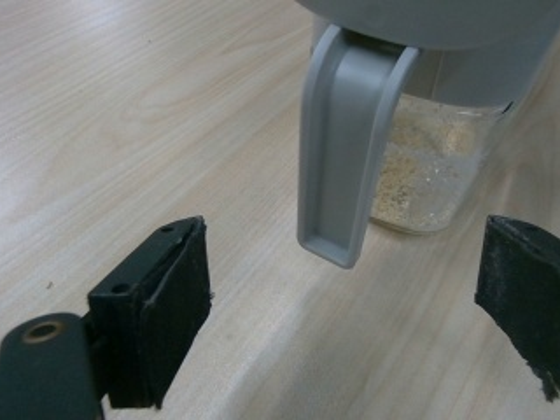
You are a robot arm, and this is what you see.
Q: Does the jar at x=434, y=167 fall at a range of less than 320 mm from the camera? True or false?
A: True
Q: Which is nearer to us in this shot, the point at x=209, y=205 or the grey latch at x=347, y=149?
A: I'd say the grey latch at x=347, y=149.
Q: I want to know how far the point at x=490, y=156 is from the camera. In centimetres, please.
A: 18.5 cm.
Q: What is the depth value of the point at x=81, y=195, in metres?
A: It's 0.184 m away.
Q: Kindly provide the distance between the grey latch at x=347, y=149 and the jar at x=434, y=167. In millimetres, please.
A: The distance is about 48 mm.
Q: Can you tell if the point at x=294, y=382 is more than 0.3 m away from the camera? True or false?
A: False
